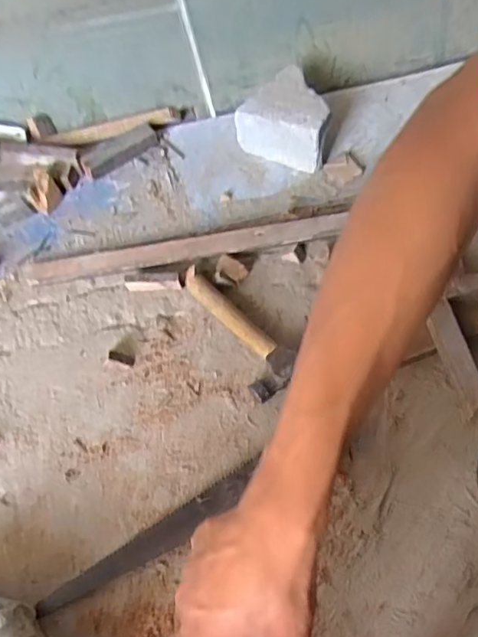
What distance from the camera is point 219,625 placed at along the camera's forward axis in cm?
24.4

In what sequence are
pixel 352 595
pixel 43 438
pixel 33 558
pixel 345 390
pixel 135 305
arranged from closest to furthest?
pixel 345 390 < pixel 352 595 < pixel 33 558 < pixel 43 438 < pixel 135 305

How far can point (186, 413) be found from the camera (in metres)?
0.667

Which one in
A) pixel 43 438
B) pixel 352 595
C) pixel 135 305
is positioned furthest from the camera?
pixel 135 305

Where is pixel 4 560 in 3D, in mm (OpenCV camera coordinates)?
(-276, 296, 595)

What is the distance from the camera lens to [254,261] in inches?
32.14

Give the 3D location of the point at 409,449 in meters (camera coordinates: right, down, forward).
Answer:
(0.214, 0.165, 0.576)

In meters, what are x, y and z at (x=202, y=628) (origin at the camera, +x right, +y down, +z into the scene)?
(-0.022, 0.173, 0.249)

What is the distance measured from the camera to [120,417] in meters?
0.682

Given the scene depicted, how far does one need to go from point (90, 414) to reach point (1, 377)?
0.144m

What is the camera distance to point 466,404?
57.1cm

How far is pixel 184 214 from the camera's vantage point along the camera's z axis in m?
0.866

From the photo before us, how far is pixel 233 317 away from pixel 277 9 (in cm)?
58.2

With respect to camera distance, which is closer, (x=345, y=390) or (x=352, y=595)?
(x=345, y=390)

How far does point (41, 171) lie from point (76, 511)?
0.521m

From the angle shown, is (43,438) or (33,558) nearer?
(33,558)

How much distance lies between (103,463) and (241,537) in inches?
17.24

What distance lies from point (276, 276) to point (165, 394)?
0.791ft

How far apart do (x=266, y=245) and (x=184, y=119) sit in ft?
0.999

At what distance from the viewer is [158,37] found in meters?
0.968

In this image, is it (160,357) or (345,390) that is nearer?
(345,390)

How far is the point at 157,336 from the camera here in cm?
74.9

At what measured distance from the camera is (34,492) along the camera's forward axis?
2.109 feet
